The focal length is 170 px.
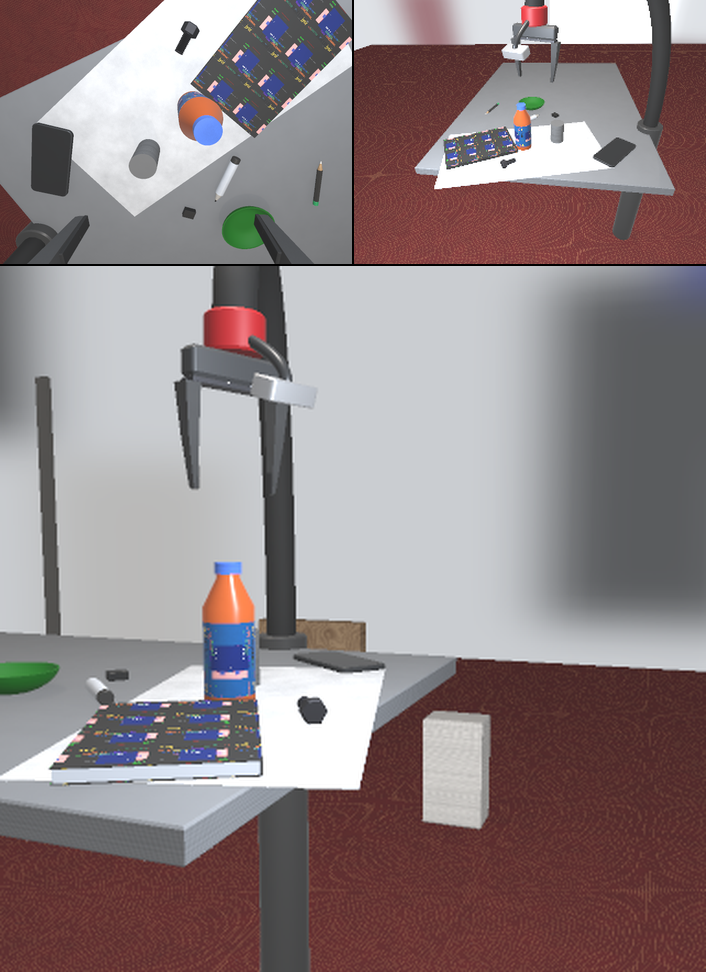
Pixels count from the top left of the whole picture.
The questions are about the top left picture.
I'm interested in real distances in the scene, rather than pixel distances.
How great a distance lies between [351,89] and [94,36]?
100.6cm

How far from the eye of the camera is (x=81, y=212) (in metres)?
0.408

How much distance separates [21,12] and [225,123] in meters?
1.130

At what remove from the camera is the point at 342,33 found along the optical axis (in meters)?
0.286

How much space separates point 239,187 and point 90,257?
42.3cm

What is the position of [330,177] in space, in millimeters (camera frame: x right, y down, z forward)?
(345, 101, 387)

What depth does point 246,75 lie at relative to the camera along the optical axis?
30.5 cm

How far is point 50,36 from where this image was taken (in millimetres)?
870

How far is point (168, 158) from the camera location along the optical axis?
1.202 feet

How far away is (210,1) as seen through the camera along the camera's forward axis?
282 mm

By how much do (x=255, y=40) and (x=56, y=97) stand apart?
37.3 centimetres

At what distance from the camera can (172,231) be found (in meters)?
0.428

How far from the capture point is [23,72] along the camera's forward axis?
3.018 ft

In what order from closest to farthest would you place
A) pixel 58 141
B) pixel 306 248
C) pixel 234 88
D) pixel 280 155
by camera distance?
pixel 234 88 < pixel 58 141 < pixel 280 155 < pixel 306 248

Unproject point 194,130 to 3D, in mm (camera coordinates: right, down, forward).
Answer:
(19, -1, 178)

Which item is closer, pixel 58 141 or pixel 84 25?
pixel 58 141
